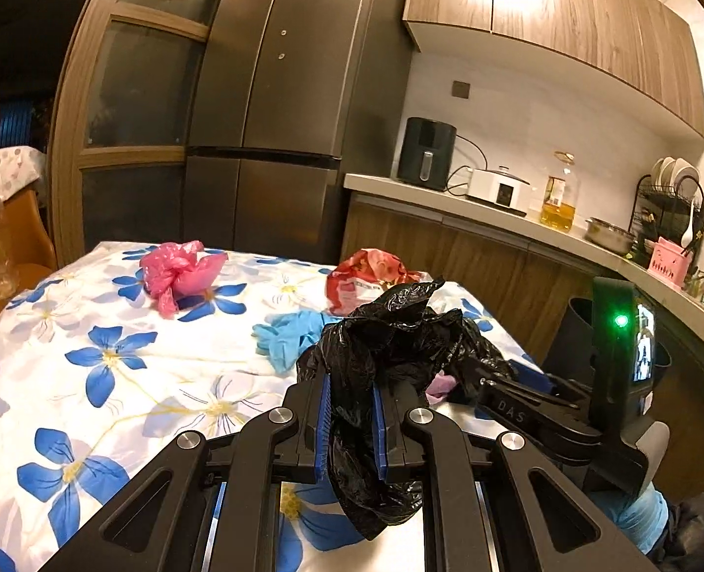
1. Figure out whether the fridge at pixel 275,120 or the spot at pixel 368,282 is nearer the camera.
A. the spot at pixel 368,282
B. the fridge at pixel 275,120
A.
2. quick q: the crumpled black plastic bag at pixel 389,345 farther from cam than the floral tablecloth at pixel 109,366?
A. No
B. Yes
A.
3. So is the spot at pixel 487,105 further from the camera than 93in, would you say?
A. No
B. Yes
A.
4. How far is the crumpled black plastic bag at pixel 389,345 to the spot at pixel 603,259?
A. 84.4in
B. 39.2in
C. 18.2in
B.
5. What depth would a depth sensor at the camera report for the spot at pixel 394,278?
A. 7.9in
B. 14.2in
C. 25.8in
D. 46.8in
B.
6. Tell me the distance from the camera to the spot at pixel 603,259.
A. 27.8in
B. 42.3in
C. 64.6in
A.
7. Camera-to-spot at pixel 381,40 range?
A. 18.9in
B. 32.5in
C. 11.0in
B.
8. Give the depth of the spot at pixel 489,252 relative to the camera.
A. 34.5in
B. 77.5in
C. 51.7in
A.
